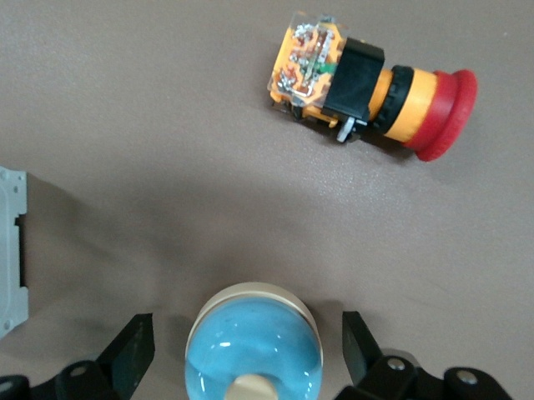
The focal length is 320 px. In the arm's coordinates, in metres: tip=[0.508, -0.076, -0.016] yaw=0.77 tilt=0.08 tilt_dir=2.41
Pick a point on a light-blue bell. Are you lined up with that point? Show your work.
Light-blue bell: at (254, 354)
Going straight down, the gripper lands at: (247, 318)
Gap right in the image ~ 0.006 m
Gap up in the image ~ 0.002 m
Image right, in the arm's axes = (cos(yaw), sin(yaw)) = (cos(0.77), sin(0.77)) = (0.718, 0.696)
Image up, in the arm's axes = (-sin(yaw), cos(yaw)) = (-0.696, 0.718)
Move = gap right * image right + gap up * image up = 0.006 * (0.718, 0.696) + 0.002 * (-0.696, 0.718) = (0.003, 0.006) m
Goal = tip + move = (0.508, -0.076) + (0.003, 0.006) = (0.511, -0.070) m
Length of the move = sqrt(0.003**2 + 0.006**2) = 0.007 m
Lined up (within 0.02 m)? 0.007 < 0.02, so yes
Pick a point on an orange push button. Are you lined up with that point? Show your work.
Orange push button: at (375, 87)
Going straight down, the gripper lands at: (247, 318)
Gap right in the image ~ 0.054 m
Gap up in the image ~ 0.105 m
Image right, in the arm's axes = (cos(yaw), sin(yaw)) = (cos(0.77), sin(0.77)) = (0.718, 0.696)
Image up, in the arm's axes = (-sin(yaw), cos(yaw)) = (-0.696, 0.718)
Move = gap right * image right + gap up * image up = 0.054 * (0.718, 0.696) + 0.105 * (-0.696, 0.718) = (-0.034, 0.113) m
Goal = tip + move = (0.508, -0.076) + (-0.034, 0.113) = (0.474, 0.037) m
Length of the move = sqrt((-0.034)**2 + 0.113**2) = 0.118 m
Lined up (within 0.02 m)? 0.118 >= 0.02, so no
